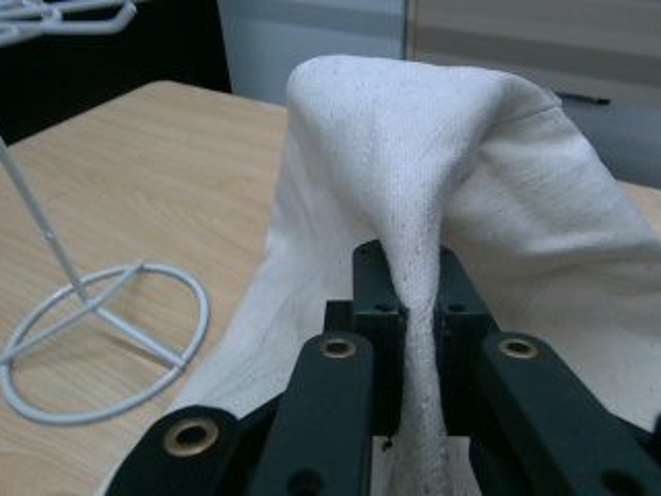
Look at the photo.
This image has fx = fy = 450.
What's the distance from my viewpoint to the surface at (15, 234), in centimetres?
Somewhere near 42.8 centimetres.
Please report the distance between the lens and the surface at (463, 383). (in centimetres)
It's 7.9 centimetres away.
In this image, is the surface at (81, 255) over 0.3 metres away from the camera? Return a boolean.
True
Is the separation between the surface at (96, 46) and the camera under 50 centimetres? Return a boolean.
False
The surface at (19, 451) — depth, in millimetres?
268 millimetres, roughly.
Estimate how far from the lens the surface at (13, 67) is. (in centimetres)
Close to 121.7 centimetres.
